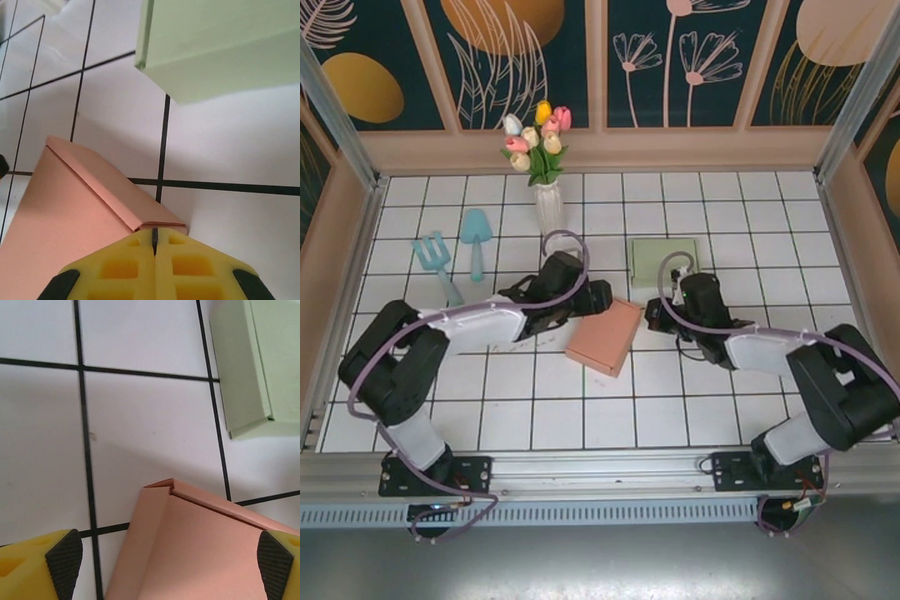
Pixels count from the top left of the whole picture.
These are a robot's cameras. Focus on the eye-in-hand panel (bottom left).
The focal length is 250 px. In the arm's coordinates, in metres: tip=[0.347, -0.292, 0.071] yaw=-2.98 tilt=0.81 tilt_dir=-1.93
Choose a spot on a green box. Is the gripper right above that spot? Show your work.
Green box: pixel (292, 375)
Where the gripper would land: (128, 530)
Offset right in the image ≈ 0.111 m
Offset up in the image ≈ 0.107 m
Image right, in the arm's axes = (cos(yaw), sin(yaw)) = (cos(-2.98), sin(-2.98)) = (-0.987, -0.161)
Image up, in the arm's axes = (-sin(yaw), cos(yaw)) = (0.161, -0.987)
Move = offset right * image right + offset up * image up = 0.111 * (-0.987, -0.161) + 0.107 * (0.161, -0.987) = (-0.092, -0.123) m
Goal = tip + move = (0.347, -0.292) + (-0.092, -0.123) = (0.255, -0.415) m
Length of the move = sqrt((-0.092)^2 + (-0.123)^2) = 0.154 m
Lined up (within 0.02 m)? 0.154 >= 0.02, so no
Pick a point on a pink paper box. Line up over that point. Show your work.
Pink paper box: pixel (199, 550)
Where the gripper would land: (128, 530)
Offset right in the image ≈ 0.028 m
Offset up in the image ≈ -0.009 m
Image right, in the arm's axes = (cos(yaw), sin(yaw)) = (cos(-2.98), sin(-2.98)) = (-0.987, -0.161)
Image up, in the arm's axes = (-sin(yaw), cos(yaw)) = (0.161, -0.987)
Move = offset right * image right + offset up * image up = 0.028 * (-0.987, -0.161) + (-0.009) * (0.161, -0.987) = (-0.029, 0.004) m
Goal = tip + move = (0.347, -0.292) + (-0.029, 0.004) = (0.318, -0.288) m
Length of the move = sqrt((-0.029)^2 + 0.004^2) = 0.029 m
Lined up to begin with (within 0.02 m)? 0.029 >= 0.02, so no
